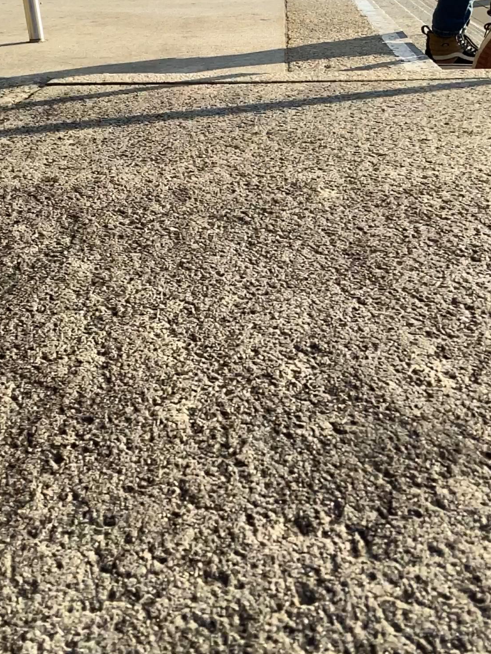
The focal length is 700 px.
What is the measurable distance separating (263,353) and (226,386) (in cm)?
5

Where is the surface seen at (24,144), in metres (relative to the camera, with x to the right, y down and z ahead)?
(-0.32, -0.26, 1.01)

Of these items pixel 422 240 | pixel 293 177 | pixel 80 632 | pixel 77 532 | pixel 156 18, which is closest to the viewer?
pixel 80 632

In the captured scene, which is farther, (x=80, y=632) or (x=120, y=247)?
(x=120, y=247)

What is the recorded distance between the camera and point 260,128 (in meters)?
1.05

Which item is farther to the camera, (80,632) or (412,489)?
(412,489)

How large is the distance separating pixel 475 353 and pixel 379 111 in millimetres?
717

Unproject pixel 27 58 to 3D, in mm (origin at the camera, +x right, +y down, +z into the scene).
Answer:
(-563, -696, 1824)

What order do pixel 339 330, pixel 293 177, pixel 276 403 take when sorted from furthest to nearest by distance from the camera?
1. pixel 293 177
2. pixel 339 330
3. pixel 276 403

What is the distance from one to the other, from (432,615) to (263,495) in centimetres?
11

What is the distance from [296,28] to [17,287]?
6.23ft

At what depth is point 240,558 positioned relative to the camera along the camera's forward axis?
1.22 feet

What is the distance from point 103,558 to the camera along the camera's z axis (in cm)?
37

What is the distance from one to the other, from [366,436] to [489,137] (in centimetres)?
68

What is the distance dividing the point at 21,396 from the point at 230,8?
98.5 inches

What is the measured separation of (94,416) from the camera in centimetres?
47

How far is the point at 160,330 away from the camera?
56 centimetres

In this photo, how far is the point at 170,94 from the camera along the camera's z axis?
132cm

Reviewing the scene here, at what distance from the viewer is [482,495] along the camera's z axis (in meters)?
0.40

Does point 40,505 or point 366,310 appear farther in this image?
point 366,310

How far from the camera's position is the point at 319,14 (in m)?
2.52

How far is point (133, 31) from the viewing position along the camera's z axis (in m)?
2.23

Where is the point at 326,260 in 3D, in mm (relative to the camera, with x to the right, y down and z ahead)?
(75, -62, 649)
